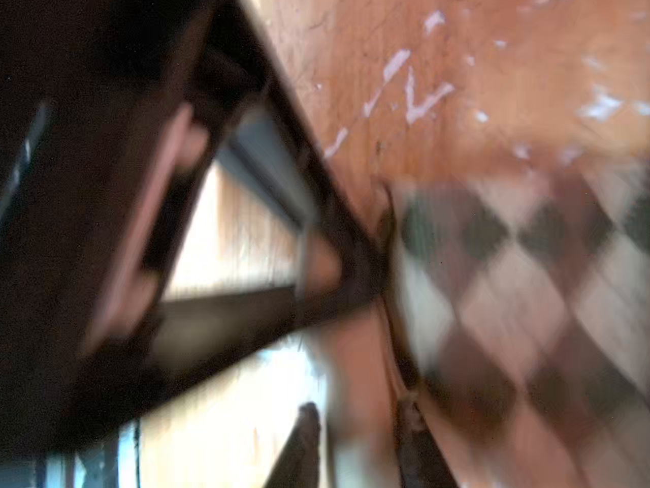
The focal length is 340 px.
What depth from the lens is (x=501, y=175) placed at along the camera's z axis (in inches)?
3.79

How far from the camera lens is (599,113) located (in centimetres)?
8.5

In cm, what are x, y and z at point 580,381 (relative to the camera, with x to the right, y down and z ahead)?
(7.4, 3.7, 9.4)

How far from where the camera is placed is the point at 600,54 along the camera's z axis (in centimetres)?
8.4

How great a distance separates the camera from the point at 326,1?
0.368ft

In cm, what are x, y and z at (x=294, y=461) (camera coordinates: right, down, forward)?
(-0.6, 4.2, 7.5)

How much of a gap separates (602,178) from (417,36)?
6.7 centimetres

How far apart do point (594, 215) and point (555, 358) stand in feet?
0.132

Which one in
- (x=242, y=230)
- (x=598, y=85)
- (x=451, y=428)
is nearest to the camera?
(x=598, y=85)

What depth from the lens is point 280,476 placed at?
71mm

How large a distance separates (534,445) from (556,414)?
11mm

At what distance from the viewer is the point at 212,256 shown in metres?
0.139

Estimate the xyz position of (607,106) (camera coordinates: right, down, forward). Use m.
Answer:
(0.078, -0.035, 0.085)

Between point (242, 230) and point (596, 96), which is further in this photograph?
point (242, 230)

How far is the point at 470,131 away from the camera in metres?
0.099

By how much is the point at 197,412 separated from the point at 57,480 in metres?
0.101

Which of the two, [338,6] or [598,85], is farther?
[338,6]

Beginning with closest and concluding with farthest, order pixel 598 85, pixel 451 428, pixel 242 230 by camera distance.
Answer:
pixel 598 85
pixel 451 428
pixel 242 230

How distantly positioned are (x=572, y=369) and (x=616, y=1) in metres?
0.096

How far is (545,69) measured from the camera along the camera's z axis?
8.9 centimetres

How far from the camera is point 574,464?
0.097 meters

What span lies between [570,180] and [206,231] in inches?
4.94
